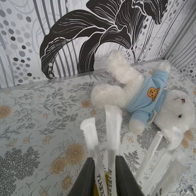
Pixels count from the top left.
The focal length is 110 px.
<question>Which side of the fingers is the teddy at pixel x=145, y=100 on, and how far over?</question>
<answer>11.7 centimetres to the right.</answer>
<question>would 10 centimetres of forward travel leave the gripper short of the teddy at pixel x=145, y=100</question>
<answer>Yes.</answer>
